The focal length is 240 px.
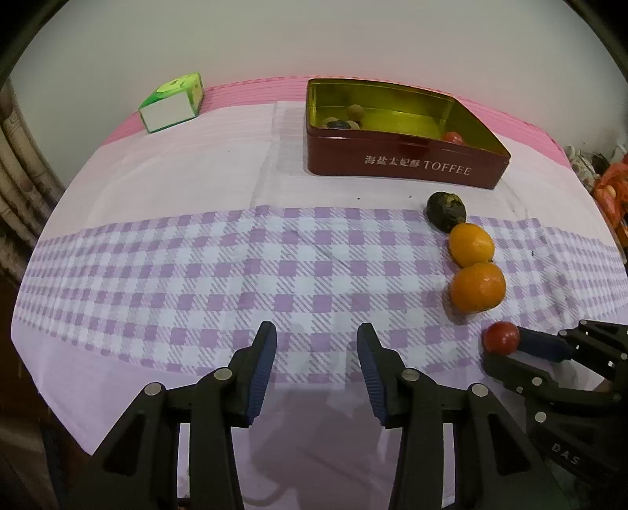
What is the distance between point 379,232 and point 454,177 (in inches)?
4.92

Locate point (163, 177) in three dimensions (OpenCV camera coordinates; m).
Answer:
(-0.182, -0.106, 0.235)

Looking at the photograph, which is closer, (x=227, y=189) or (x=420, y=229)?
(x=420, y=229)

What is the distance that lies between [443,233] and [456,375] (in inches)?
4.71

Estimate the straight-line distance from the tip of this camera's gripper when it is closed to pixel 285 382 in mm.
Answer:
41

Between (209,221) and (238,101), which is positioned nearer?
(209,221)

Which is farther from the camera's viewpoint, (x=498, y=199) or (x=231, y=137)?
(x=231, y=137)

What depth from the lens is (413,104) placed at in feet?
0.972

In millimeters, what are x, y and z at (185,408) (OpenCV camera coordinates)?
(-44, 49, 63)

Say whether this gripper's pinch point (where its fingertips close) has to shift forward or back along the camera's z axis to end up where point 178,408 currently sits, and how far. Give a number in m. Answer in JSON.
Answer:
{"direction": "back", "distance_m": 0.068}

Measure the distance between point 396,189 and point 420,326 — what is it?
133 mm

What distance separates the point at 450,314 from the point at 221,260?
17.7 cm

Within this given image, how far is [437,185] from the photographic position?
0.224 m

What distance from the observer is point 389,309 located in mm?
158

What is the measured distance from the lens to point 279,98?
1.095 ft

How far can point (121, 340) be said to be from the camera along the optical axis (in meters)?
0.141

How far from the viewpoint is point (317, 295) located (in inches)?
6.46

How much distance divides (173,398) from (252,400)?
1.18 inches

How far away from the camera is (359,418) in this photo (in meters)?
0.123

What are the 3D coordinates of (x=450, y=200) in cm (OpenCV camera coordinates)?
(11.4, -5.5, 17.7)

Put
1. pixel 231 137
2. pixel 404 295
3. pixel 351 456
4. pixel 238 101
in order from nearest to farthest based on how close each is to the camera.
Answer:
pixel 351 456, pixel 404 295, pixel 231 137, pixel 238 101

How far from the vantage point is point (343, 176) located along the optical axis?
0.737 ft

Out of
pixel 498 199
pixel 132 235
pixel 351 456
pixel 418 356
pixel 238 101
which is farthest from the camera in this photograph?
pixel 238 101

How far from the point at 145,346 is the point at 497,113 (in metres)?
0.763

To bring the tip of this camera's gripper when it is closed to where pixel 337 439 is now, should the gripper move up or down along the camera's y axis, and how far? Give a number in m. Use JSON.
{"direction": "down", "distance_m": 0.069}

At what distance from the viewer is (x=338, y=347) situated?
146 millimetres

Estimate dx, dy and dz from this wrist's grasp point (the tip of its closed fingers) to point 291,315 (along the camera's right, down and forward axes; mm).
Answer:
(-15, -2, 26)
